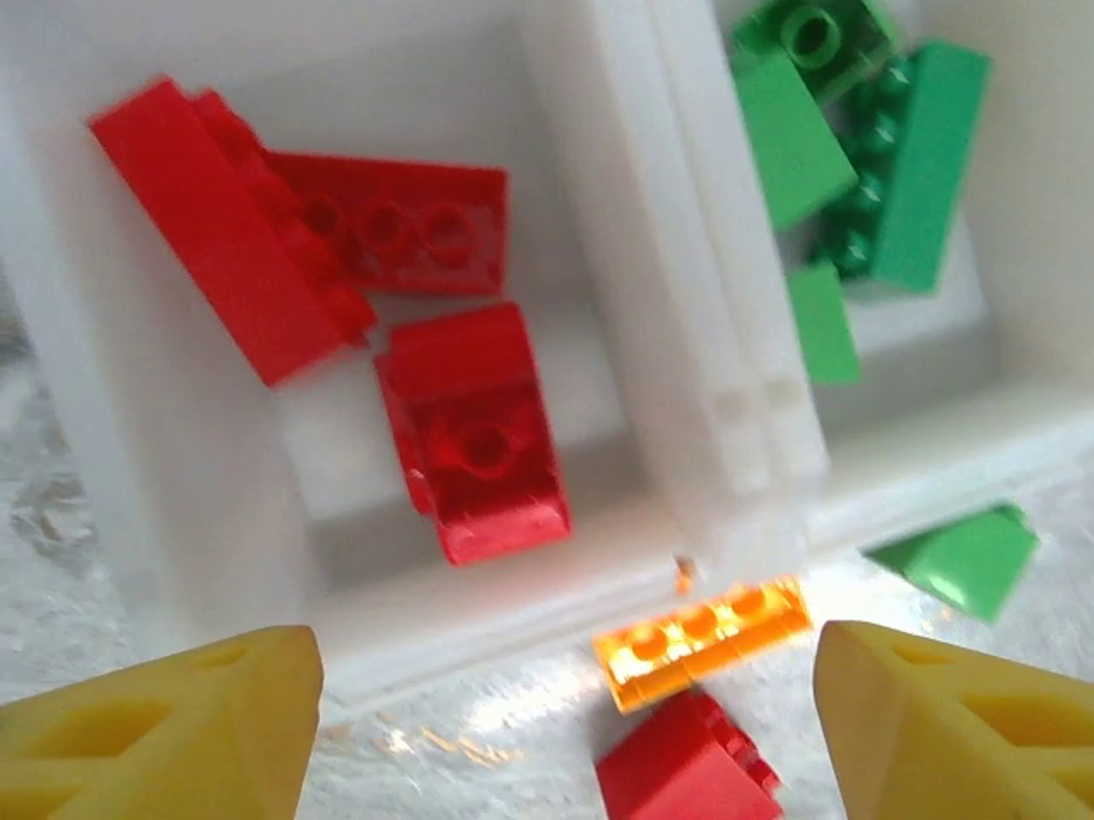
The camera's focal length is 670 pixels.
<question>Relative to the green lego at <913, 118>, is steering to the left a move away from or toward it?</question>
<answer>away from</answer>
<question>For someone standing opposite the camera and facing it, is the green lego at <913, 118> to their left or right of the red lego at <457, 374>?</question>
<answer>left</answer>
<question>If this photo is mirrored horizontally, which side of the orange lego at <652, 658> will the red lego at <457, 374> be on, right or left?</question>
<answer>right</answer>
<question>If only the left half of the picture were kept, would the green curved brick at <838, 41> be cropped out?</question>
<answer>yes</answer>
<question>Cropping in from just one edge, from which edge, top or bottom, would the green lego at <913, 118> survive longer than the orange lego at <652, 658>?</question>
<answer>bottom</answer>
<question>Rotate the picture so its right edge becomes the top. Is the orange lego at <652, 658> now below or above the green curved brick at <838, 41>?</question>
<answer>below</answer>
